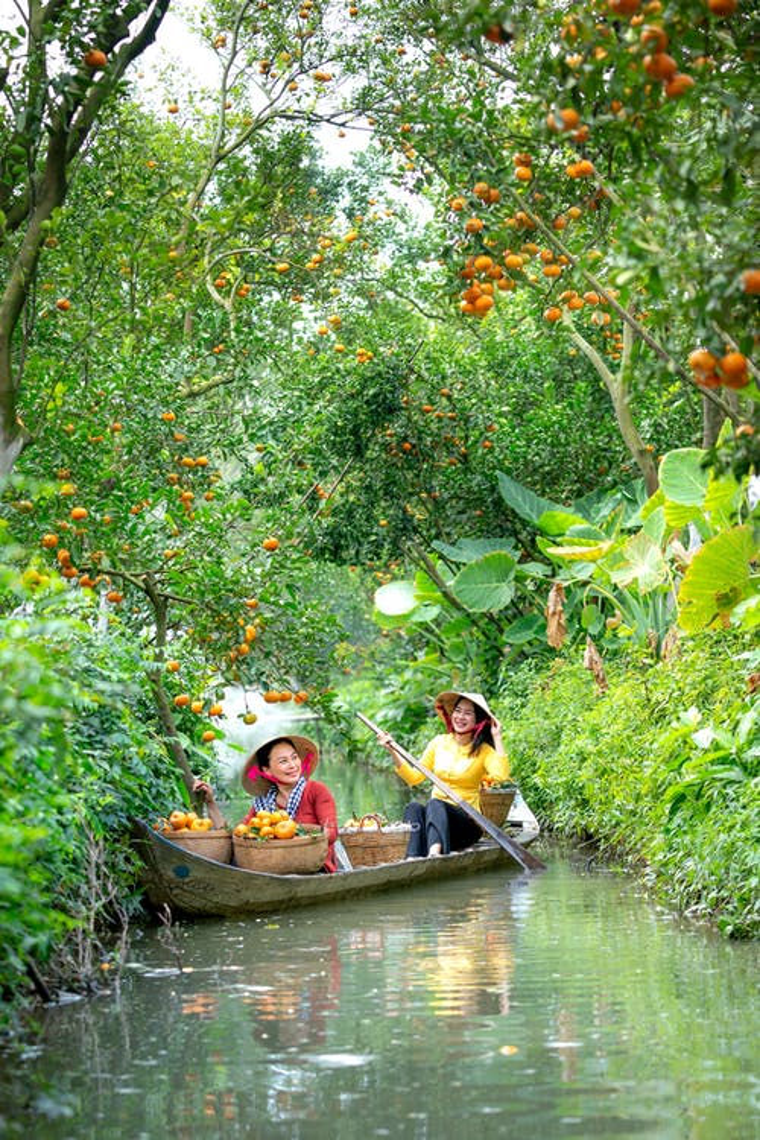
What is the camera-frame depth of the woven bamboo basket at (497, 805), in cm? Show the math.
Opposite edges: (503, 785), (503, 827)
True size across the view ≈ 32.0 cm
Size in pixels = 827 − 785 = 42 px
Focal length ≈ 1580 px
Distance from the camera = focal length × true size ÷ size in pixels = 1580 × 32.0 ÷ 42 = 1203.8 cm
